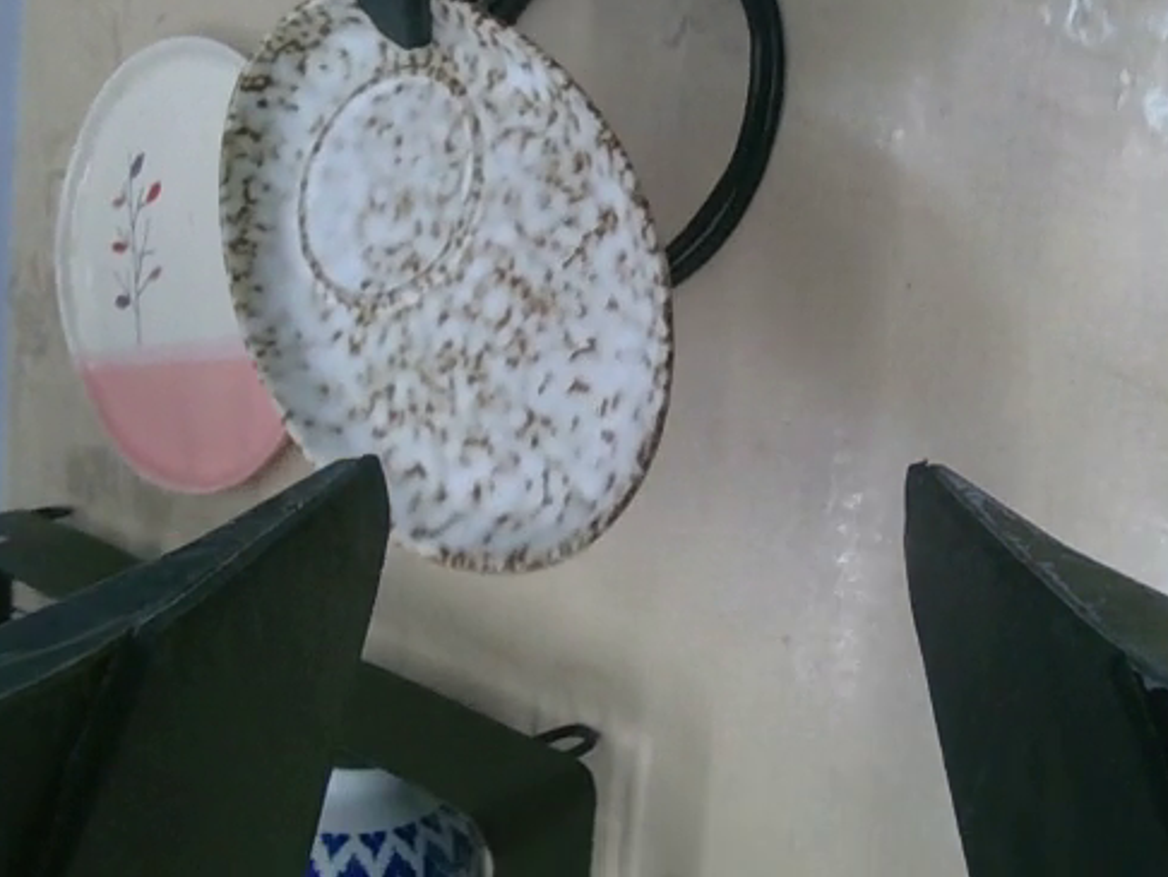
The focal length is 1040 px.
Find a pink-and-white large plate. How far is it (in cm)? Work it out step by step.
Position in the image: (157, 301)
Edge pixels: (138, 50), (183, 490)
Size in the image = √((183 - 138)² + (490 - 50)²) = 442 px
True size ≈ 21.0 cm
Distance from the camera = focal length × true size / size in the image = 1040 × 21.0 / 442 = 49.4 cm
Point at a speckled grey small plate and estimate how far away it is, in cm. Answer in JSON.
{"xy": [453, 301], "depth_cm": 25.2}
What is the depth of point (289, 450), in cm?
45.6
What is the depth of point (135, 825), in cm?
8.0
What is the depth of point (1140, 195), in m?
0.27
